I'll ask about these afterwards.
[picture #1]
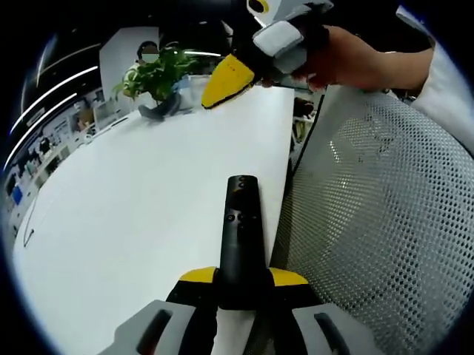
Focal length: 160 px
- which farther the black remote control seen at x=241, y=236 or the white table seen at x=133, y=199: The white table
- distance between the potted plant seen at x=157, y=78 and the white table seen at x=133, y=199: 0.533 m
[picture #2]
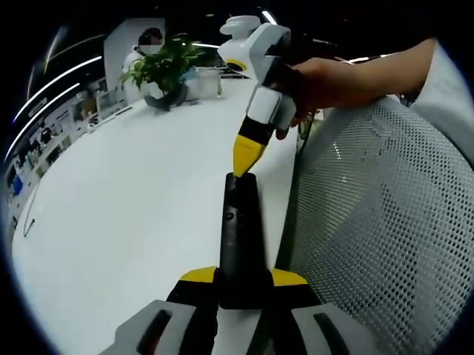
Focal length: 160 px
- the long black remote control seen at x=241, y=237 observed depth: 0.120 m
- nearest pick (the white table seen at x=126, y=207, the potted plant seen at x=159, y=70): The white table
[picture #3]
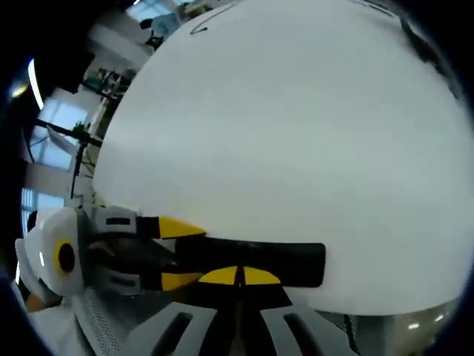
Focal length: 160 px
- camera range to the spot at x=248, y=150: 0.159 m
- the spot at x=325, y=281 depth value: 0.100 m
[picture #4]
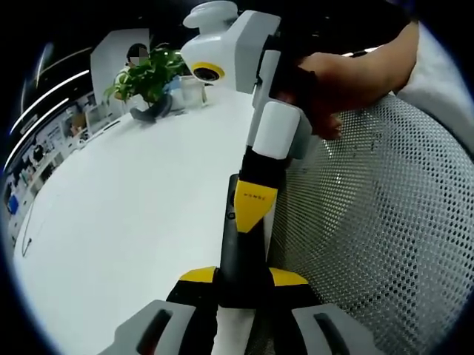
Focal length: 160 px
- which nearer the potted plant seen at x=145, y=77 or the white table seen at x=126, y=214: The white table
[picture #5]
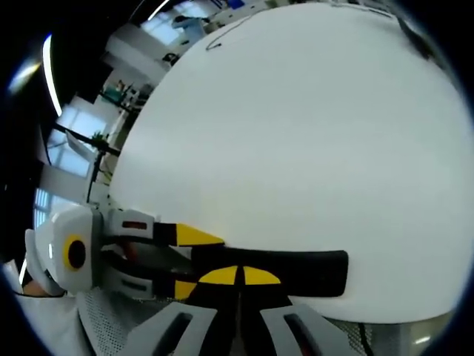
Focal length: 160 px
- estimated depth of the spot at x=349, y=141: 0.119 m
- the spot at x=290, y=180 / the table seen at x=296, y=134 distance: 0.054 m
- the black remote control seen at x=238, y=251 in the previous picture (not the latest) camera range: 0.113 m
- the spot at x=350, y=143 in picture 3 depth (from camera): 0.116 m
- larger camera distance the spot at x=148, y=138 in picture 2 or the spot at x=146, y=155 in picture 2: The spot at x=148, y=138 in picture 2
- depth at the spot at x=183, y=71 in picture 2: 0.454 m
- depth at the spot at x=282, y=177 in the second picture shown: 0.209 m
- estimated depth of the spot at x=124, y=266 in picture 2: 0.116 m
